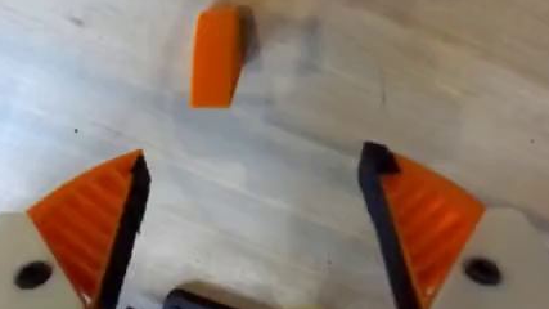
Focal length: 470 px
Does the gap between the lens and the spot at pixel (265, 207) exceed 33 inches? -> no
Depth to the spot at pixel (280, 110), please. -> about 317 millimetres
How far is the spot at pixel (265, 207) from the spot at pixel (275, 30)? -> about 127 millimetres
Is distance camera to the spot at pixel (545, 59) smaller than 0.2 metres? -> no
